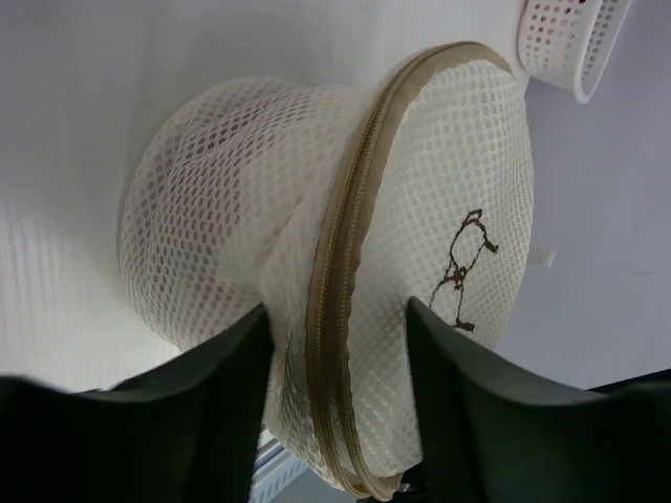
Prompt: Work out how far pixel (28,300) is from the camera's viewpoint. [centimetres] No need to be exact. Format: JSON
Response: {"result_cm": 17}

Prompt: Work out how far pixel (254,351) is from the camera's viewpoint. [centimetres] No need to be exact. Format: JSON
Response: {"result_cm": 10}

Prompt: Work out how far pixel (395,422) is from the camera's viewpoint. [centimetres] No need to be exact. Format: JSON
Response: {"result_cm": 14}

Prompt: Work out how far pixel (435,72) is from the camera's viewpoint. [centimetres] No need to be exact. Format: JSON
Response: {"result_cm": 12}

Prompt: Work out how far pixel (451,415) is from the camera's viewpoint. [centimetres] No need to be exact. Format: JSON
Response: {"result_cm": 7}

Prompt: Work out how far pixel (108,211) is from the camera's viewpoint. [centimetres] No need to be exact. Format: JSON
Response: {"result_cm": 19}

